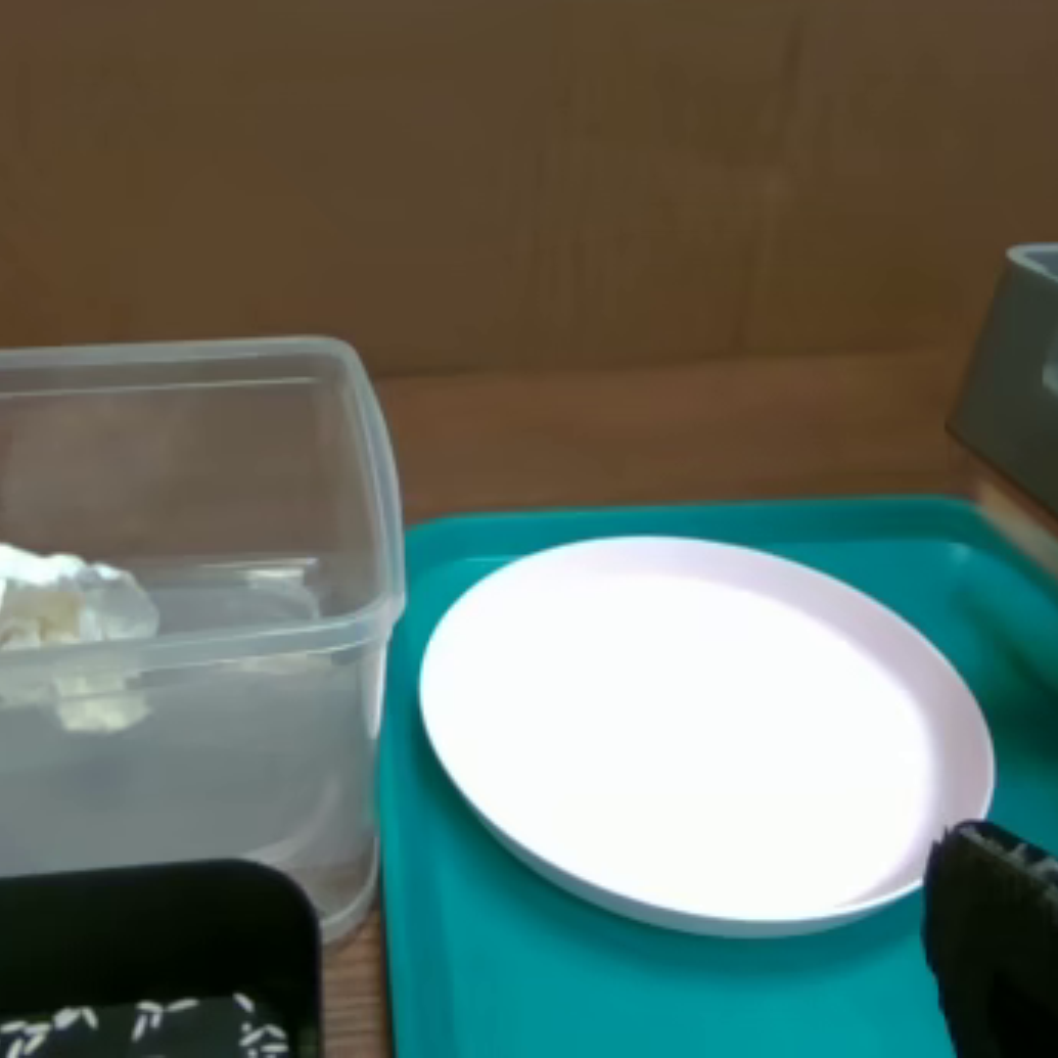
Query: If arms enter from the left and right edges of the photo and the nearer arm always does the grasp, should the left arm take the plate @ (x=709, y=737)?
Result: No.
Query: To find the plate @ (x=709, y=737) in a copy of this photo rotated 180 degrees, should you look on the left or right?
Result: Left.
